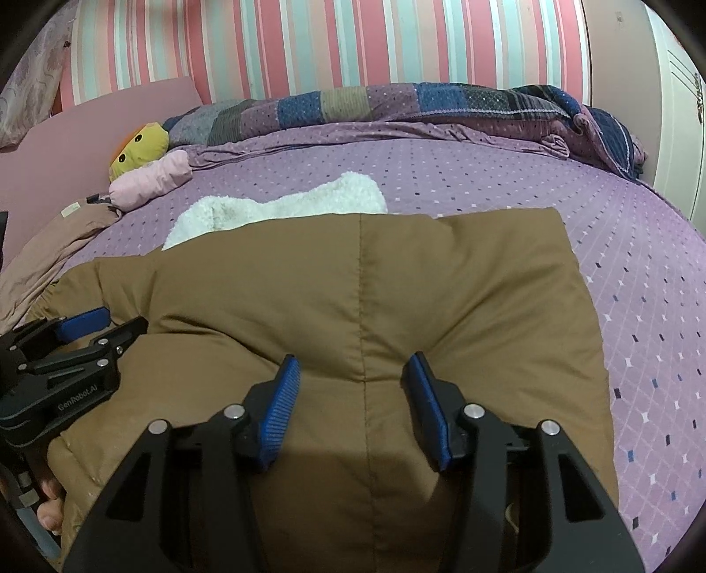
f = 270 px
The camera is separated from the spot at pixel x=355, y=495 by 7 centimetres.
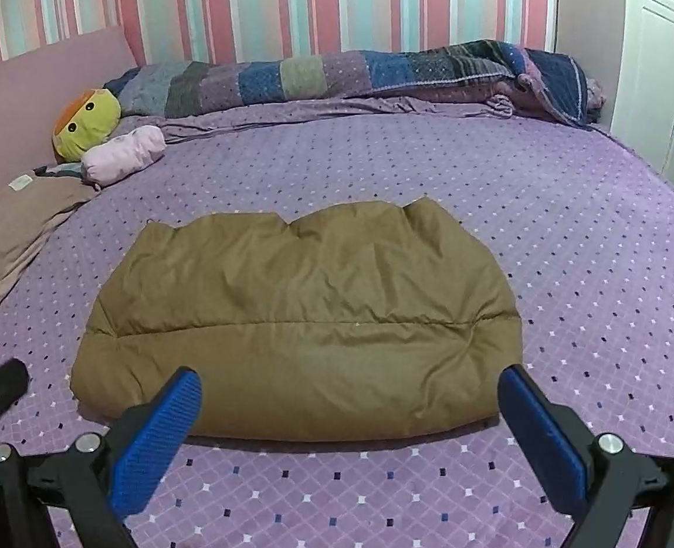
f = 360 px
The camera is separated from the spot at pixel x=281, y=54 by 151 centimetres.
